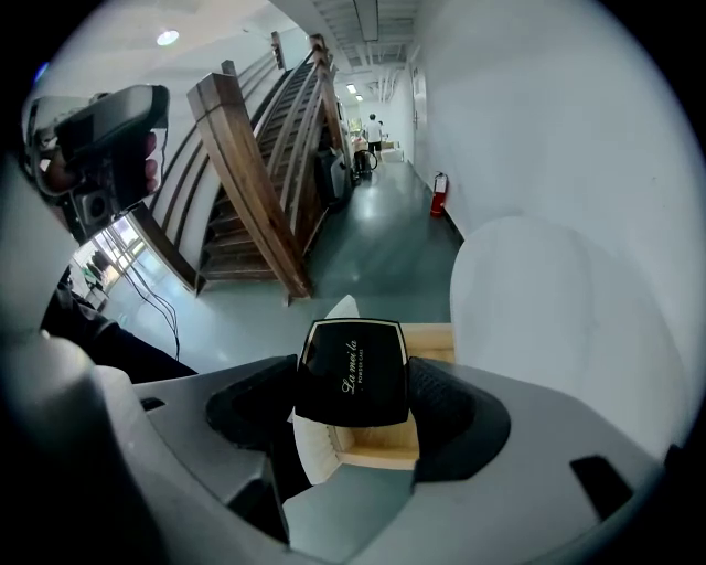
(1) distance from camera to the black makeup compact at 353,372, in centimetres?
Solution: Around 8.7 centimetres.
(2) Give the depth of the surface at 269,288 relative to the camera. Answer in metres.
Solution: Around 1.308 metres.
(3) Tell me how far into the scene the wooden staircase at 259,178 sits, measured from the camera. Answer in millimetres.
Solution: I'd say 625 millimetres.
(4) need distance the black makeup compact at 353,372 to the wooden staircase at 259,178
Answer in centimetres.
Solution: Around 84.3 centimetres.
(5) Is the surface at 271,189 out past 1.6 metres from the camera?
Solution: No.
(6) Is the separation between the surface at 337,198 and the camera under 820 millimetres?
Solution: No.
